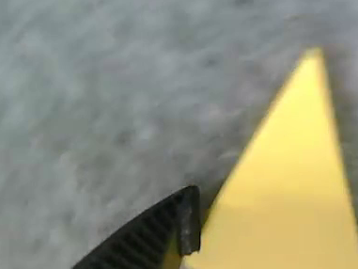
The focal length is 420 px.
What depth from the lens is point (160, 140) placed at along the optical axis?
4.53 inches

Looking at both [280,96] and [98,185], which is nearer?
[280,96]

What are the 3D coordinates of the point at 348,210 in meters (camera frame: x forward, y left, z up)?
(0.106, -0.044, -0.020)

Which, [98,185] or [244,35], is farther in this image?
[98,185]

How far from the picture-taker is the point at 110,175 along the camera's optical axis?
4.89 inches

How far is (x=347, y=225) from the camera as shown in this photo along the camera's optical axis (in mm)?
108

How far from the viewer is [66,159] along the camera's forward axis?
125 millimetres

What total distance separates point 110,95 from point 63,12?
0.074ft

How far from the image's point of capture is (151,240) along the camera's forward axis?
0.103 meters

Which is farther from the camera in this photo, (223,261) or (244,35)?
(223,261)

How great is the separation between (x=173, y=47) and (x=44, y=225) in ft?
0.237

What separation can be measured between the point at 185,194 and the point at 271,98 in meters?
0.034

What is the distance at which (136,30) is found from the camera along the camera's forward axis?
10.4 centimetres

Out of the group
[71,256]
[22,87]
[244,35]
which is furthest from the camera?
[71,256]

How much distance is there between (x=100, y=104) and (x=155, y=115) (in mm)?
15

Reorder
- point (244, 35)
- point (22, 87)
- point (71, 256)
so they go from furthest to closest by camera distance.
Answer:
point (71, 256) > point (22, 87) > point (244, 35)

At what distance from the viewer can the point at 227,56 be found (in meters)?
0.101

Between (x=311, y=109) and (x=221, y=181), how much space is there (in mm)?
32

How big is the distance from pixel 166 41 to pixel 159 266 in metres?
0.053

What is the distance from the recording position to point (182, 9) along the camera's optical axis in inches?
3.88

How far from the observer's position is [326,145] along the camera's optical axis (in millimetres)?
100

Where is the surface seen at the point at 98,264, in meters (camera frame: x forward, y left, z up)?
(0.095, 0.017, -0.028)

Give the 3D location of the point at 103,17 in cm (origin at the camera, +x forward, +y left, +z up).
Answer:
(10.4, 1.8, 2.8)
